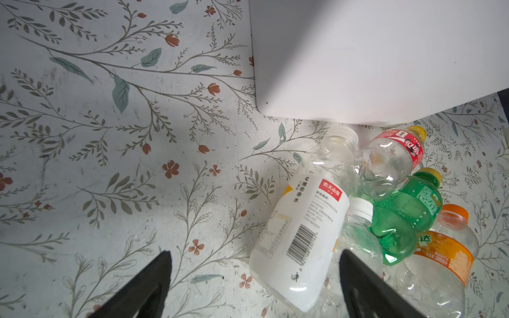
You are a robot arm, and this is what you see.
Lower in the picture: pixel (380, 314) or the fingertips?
pixel (380, 314)
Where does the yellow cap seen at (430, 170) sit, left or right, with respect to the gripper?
right
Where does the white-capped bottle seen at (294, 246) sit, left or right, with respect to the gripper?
right
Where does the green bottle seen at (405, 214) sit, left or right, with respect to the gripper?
right
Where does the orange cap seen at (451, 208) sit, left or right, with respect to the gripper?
right
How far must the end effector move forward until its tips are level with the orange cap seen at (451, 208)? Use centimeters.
14.1
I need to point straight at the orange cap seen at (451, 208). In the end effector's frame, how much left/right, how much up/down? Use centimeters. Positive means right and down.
[29.4, 9.1]
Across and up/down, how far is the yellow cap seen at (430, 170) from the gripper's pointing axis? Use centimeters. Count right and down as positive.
[26.0, 4.3]
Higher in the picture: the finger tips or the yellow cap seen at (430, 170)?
the yellow cap seen at (430, 170)
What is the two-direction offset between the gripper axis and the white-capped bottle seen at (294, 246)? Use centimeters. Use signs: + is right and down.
[3.4, 4.0]
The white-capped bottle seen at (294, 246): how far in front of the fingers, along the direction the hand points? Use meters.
0.041
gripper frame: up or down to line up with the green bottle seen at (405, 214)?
down
